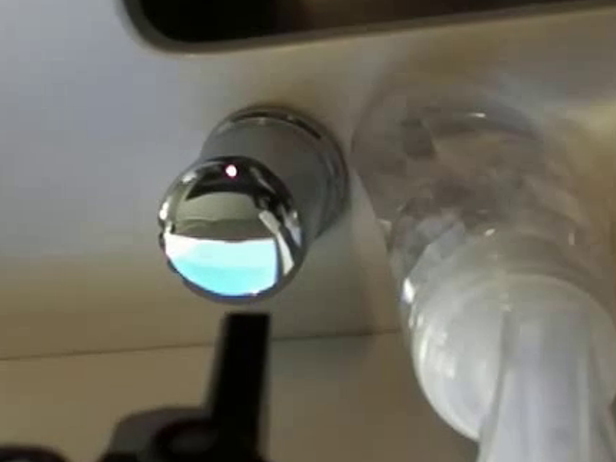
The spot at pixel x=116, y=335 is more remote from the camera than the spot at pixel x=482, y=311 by 14.1 cm.
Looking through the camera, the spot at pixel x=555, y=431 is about 18.9 cm away.
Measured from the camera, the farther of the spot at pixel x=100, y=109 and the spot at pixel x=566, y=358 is the spot at pixel x=100, y=109.
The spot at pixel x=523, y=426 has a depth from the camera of 19.1 cm.
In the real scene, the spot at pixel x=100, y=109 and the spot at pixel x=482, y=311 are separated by 16.0 cm, point to point.
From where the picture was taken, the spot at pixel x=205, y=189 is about 27.2 cm away.
